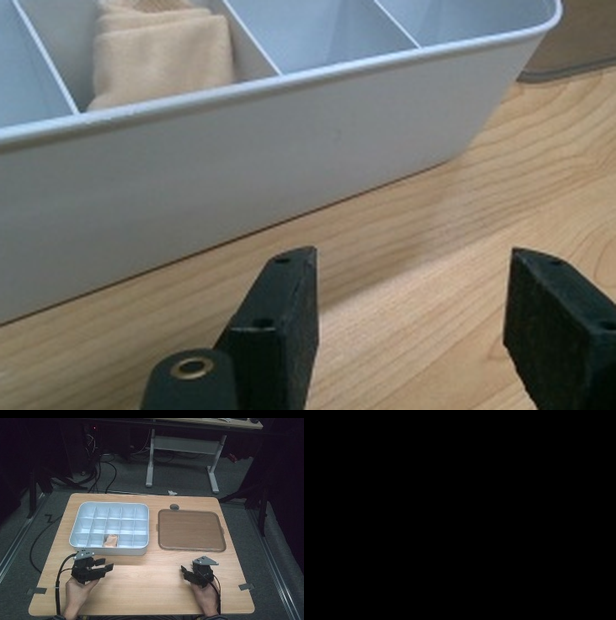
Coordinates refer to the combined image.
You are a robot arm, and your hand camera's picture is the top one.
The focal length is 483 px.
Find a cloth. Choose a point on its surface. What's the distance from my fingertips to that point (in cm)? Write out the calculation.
Where the fingertips would meet: pixel (408, 292), depth ≈ 11.4 cm
Cloth: pixel (163, 51), depth ≈ 15.3 cm
Ahead = object depth - fingertip depth = 15.3 - 11.4 = 3.9 cm
Right of the fingertips ≈ -7.5 cm
Down from the fingertips ≈ -7.4 cm
Distance = √(ahead² + right² + down²) = √(3.9² + (-7.5)² + (-7.4)²) = 11.2 cm
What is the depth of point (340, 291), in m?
0.18
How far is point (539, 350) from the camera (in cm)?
8.8
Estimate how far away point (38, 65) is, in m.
0.14
